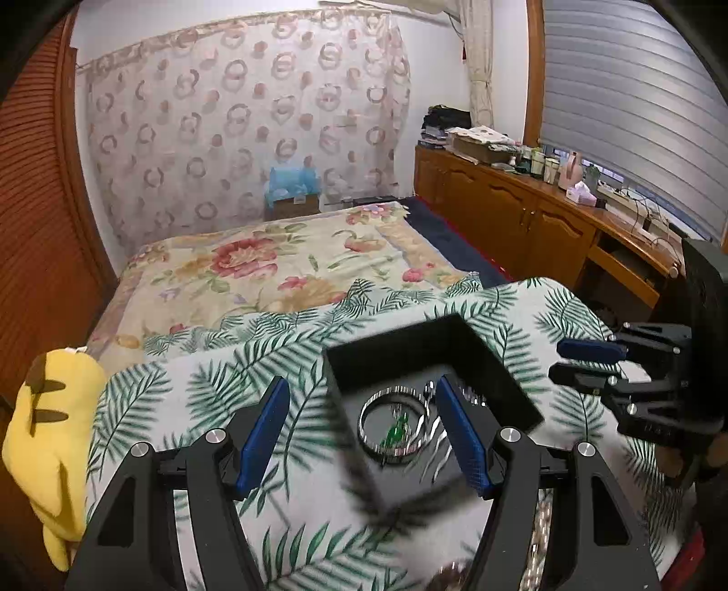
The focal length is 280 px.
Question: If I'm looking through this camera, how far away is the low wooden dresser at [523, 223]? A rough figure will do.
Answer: about 1263 mm

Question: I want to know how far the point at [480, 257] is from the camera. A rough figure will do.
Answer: about 994 mm

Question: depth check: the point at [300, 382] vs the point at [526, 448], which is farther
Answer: the point at [300, 382]

